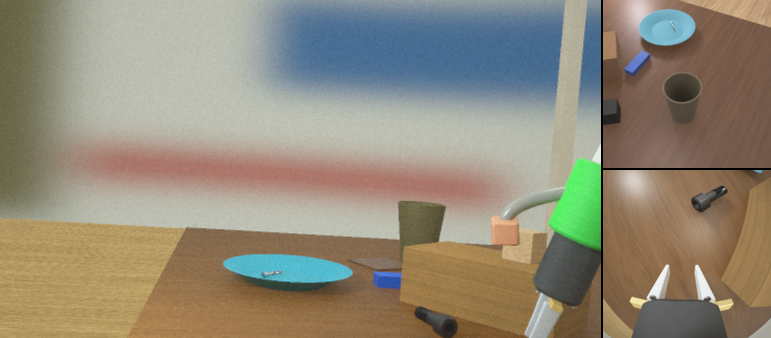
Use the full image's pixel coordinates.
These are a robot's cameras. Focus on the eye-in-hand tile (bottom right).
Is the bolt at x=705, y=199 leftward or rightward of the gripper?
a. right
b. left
a. right
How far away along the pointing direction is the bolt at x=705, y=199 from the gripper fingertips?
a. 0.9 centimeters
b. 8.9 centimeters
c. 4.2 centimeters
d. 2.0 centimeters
d. 2.0 centimeters
